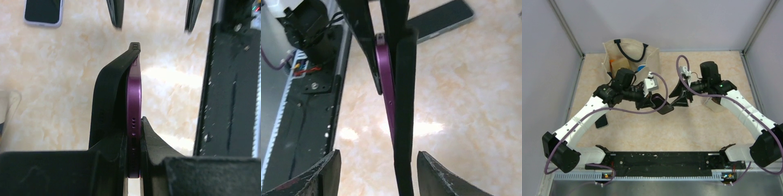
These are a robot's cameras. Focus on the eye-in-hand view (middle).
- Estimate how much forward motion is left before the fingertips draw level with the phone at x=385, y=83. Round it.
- 3 cm
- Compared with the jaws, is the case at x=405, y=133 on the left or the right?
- right
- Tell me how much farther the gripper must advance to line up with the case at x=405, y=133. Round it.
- 2 cm
